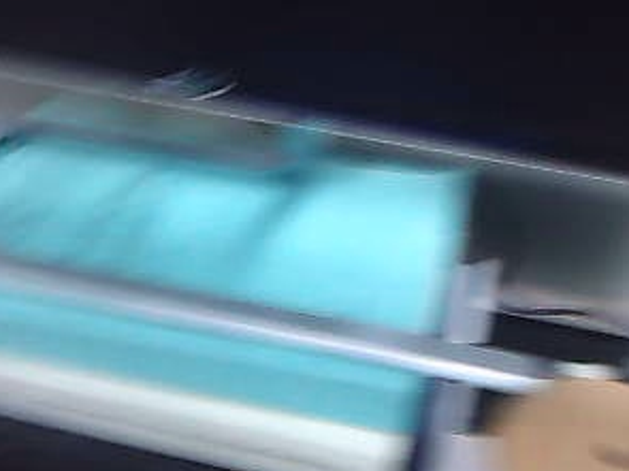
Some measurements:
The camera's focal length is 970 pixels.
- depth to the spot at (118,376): 45.1 cm
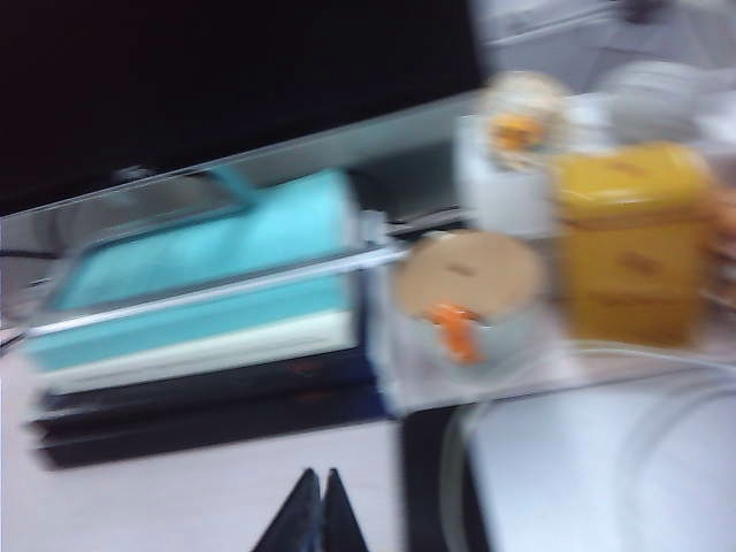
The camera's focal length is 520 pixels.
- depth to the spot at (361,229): 46.3 cm
